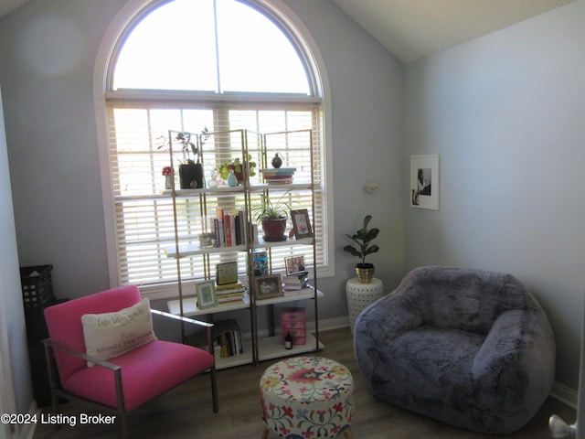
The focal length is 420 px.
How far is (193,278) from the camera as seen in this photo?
12.0 feet

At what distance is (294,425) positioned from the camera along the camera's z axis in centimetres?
212

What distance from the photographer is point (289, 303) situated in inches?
154

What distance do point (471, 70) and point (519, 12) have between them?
1.90 feet

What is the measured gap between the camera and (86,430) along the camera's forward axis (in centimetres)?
260

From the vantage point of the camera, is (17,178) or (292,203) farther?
(292,203)

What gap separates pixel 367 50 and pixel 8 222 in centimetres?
324

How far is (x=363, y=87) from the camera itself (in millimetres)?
3971

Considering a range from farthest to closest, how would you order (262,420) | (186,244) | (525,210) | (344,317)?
(344,317)
(186,244)
(525,210)
(262,420)

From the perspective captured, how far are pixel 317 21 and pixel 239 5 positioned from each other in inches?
27.1

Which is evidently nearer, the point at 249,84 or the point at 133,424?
the point at 133,424

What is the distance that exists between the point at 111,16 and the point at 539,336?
3.68 m

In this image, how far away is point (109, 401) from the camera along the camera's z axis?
2.25 m

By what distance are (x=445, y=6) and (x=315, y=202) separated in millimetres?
1908

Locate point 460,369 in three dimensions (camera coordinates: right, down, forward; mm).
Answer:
(969, 869, 2438)

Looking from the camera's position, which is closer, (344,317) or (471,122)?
(471,122)

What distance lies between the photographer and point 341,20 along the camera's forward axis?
3.81 metres

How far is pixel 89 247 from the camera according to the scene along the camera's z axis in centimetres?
328

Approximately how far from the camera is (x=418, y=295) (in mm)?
3238

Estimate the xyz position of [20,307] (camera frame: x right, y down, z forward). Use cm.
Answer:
(-173, 56, 269)

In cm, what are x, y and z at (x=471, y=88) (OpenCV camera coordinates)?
(141, -103, 332)

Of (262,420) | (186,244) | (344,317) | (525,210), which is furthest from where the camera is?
(344,317)

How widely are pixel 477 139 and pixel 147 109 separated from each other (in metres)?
2.63
